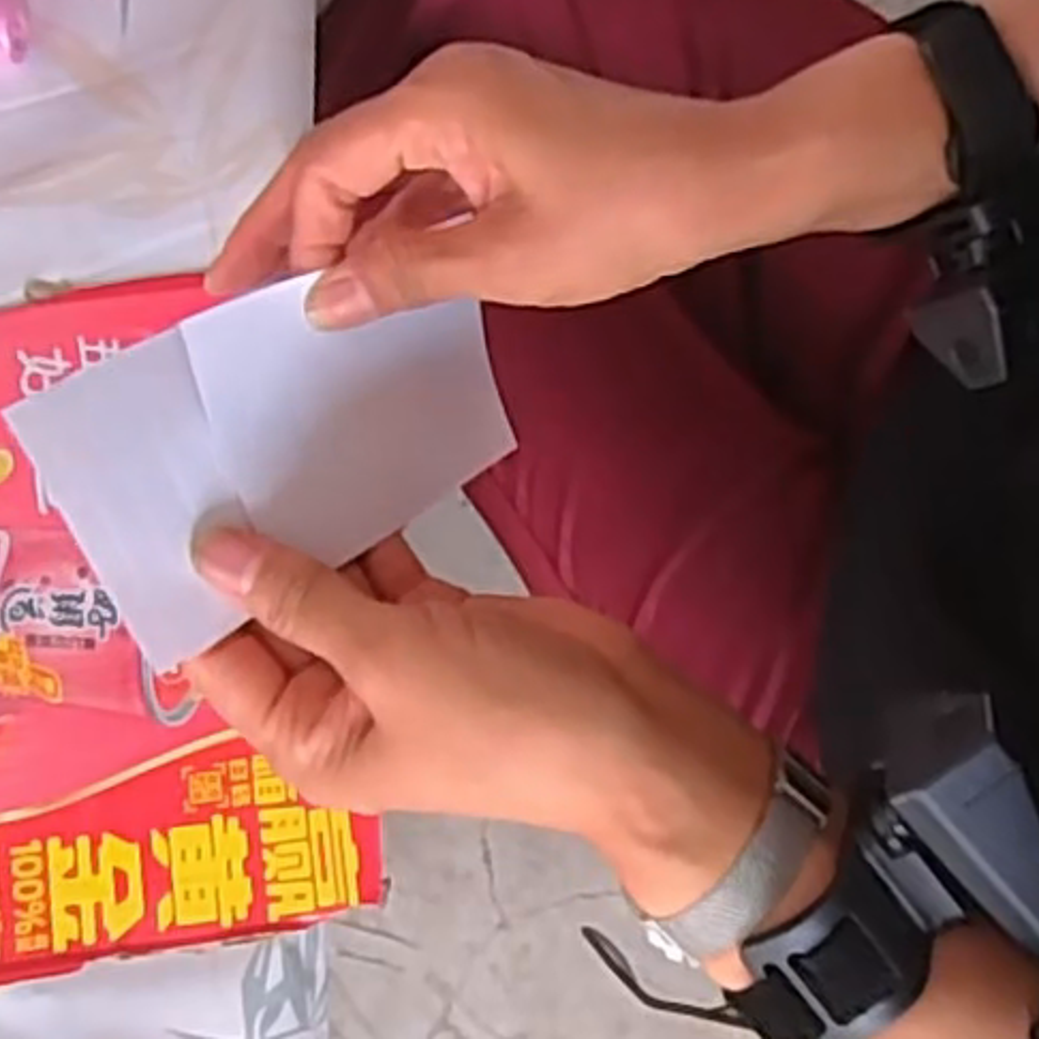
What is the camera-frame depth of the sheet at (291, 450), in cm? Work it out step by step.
Edges: (80, 551), (479, 304)
Physical size across the line of sight: about 13.5 cm
Size in the image = sqrt((479 - 80)^2 + (551 - 304)^2) = 469 px
Focal length: about 1290 px
Depth = focal length * physical size / size in the image = 1290 * 13.5 / 469 = 37.1 cm
